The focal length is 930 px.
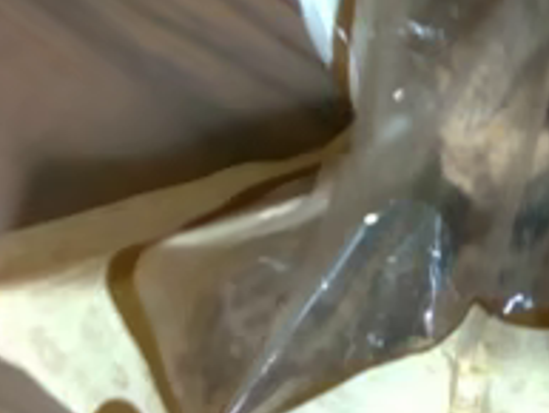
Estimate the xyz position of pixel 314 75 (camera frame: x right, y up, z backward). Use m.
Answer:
(0.008, 0.025, -0.182)

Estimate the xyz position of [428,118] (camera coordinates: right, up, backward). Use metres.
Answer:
(0.022, 0.013, -0.132)

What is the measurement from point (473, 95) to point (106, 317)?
0.227 ft

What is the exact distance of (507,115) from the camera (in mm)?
131

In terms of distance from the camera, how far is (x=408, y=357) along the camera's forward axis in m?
0.131

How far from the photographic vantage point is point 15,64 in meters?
0.202

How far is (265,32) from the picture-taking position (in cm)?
18.3

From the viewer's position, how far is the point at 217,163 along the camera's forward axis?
194mm

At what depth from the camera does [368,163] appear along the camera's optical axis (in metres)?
0.134

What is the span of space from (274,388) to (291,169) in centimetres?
5.3

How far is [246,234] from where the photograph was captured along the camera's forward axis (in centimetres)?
15.2

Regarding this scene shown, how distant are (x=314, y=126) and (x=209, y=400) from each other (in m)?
0.063

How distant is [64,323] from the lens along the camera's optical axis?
0.164 metres

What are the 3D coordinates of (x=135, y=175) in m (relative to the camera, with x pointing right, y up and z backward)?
(-0.027, 0.006, -0.201)

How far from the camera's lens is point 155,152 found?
0.198 m
